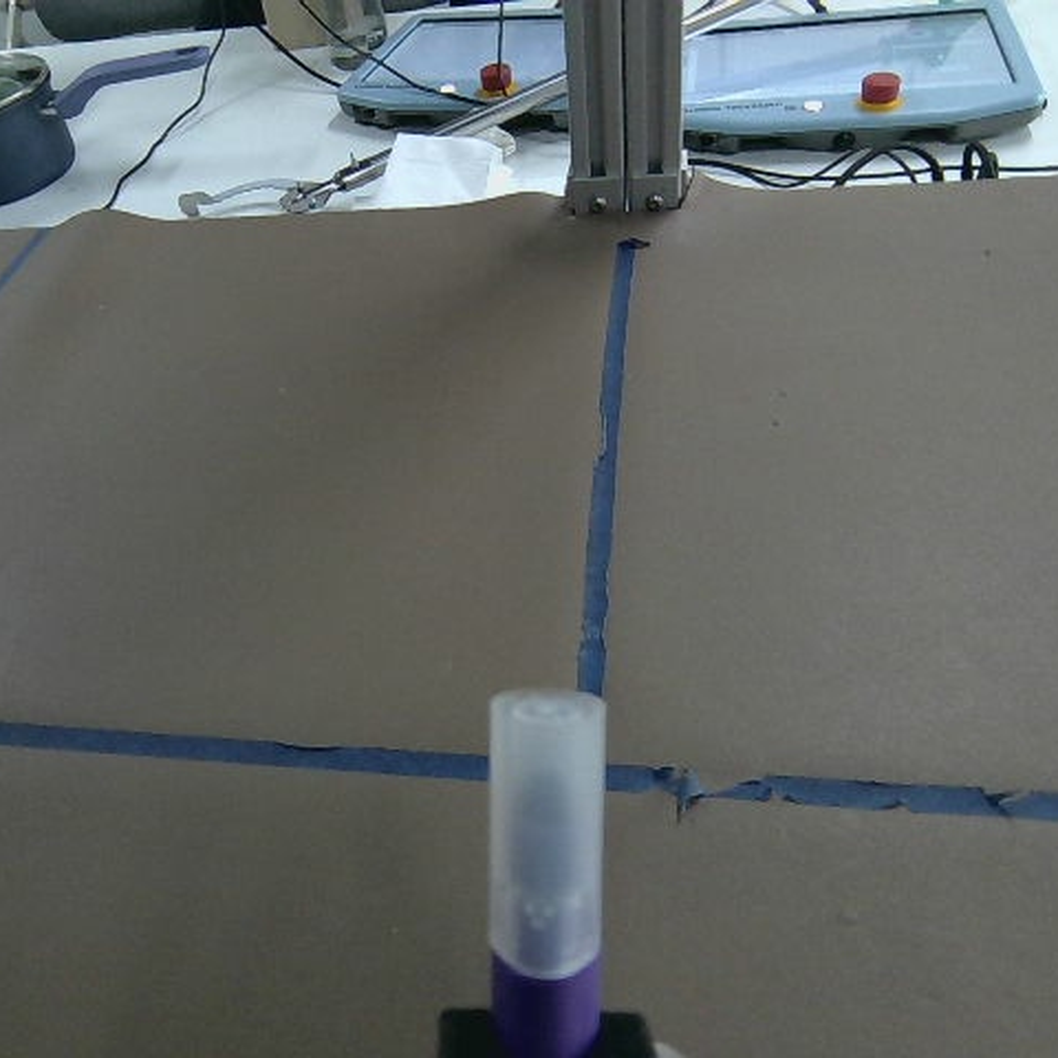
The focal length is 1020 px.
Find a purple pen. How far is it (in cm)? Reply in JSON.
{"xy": [547, 732], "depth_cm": 13.6}
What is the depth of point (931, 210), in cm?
56.3
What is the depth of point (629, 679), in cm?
37.0
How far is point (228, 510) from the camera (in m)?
0.468
